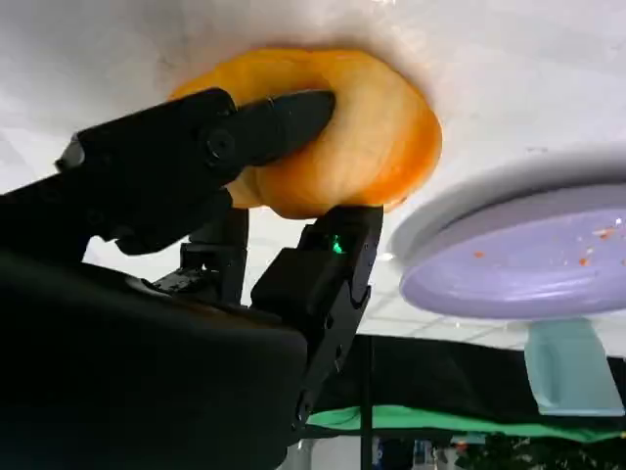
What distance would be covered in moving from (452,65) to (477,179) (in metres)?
0.073

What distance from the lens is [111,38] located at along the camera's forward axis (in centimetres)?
12.1

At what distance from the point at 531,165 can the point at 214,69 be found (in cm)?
14.2

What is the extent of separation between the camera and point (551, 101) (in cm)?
13.8

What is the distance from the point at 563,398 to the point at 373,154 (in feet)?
1.332

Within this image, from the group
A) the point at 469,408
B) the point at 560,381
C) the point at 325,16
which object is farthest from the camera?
the point at 469,408

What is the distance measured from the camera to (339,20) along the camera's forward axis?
11.3cm

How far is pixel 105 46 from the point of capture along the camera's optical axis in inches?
4.88

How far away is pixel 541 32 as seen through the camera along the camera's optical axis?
0.115 metres

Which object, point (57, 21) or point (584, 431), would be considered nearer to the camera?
point (57, 21)

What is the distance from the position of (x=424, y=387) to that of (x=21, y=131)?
2.644 feet

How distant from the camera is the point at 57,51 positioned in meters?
0.126

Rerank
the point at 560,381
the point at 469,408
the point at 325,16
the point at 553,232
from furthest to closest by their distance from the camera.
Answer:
the point at 469,408, the point at 560,381, the point at 553,232, the point at 325,16

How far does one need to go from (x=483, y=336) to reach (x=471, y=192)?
0.382 metres

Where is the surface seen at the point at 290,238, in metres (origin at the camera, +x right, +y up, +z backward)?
(-0.015, 0.000, -0.249)

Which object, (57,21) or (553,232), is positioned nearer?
(57,21)

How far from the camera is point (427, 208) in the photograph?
0.688 ft

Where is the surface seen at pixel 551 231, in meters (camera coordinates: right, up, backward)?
(0.145, 0.004, -0.231)

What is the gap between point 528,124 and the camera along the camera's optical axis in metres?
0.150

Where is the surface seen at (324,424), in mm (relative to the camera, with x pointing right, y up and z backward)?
(25, -423, -869)

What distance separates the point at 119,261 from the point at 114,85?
6.86 inches

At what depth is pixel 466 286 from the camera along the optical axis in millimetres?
311
